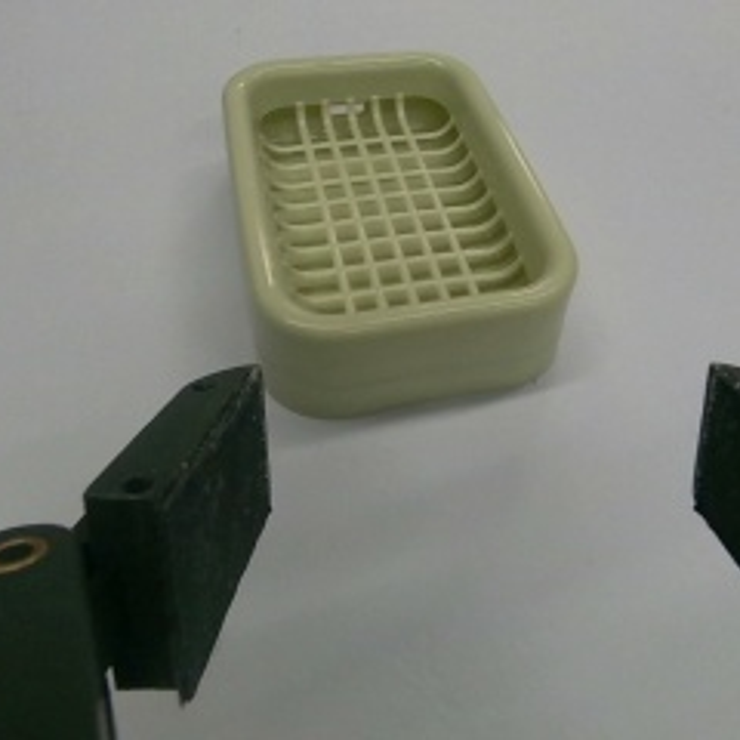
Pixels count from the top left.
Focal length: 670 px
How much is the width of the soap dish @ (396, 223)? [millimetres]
82
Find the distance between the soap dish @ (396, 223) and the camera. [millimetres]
202
